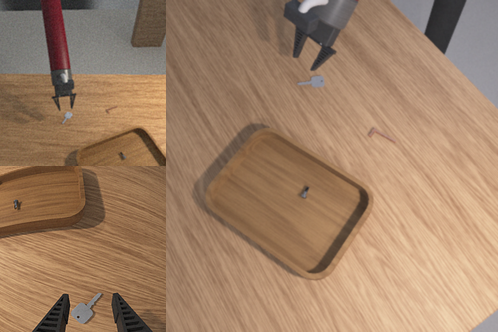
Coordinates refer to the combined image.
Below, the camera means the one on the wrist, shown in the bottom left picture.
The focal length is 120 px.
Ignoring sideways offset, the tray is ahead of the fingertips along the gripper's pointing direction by 6.8 inches.
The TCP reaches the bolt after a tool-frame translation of 6.0 inches to the left, 3.7 inches up and 6.2 inches forward.
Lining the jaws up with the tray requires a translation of 4.7 inches to the left and 3.8 inches up.
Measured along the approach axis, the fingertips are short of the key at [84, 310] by 1.6 inches.
